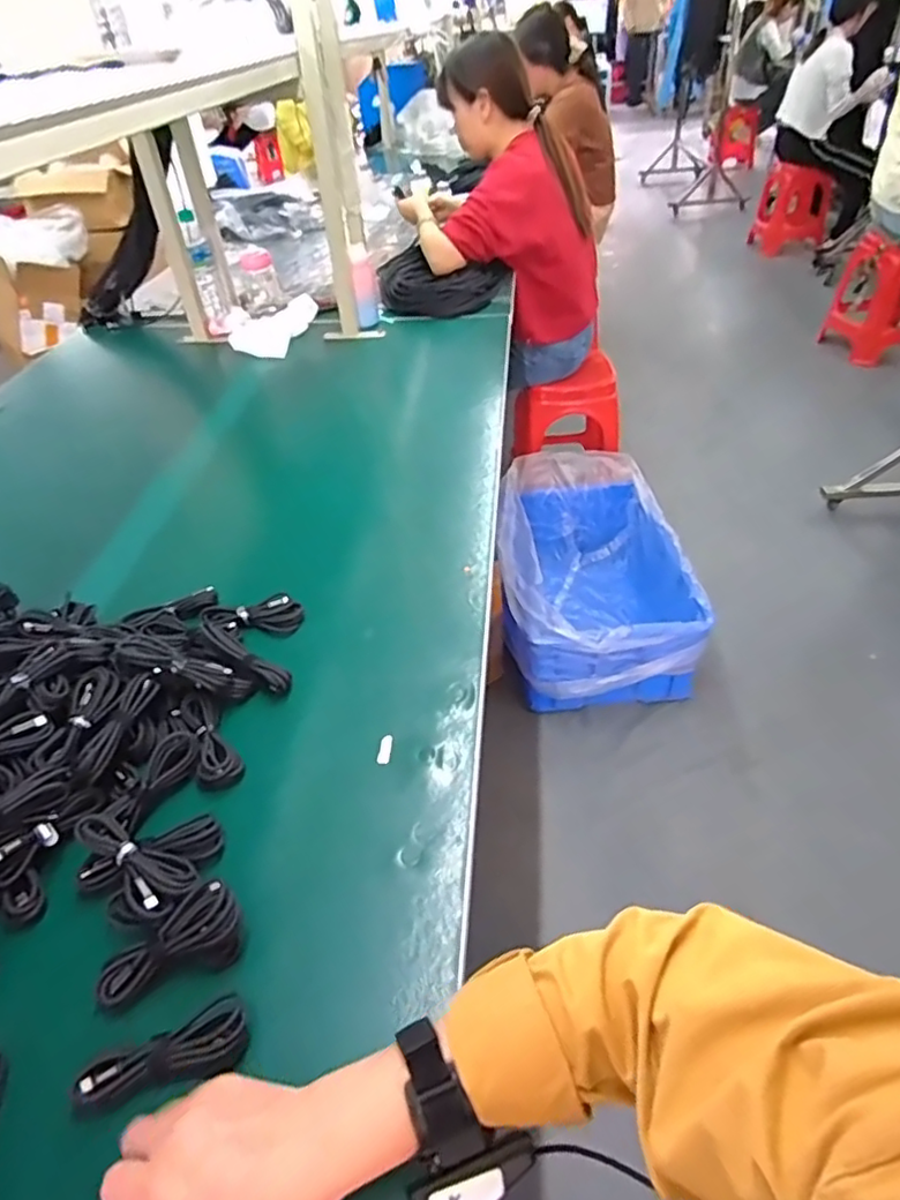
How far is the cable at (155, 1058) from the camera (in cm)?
42.4
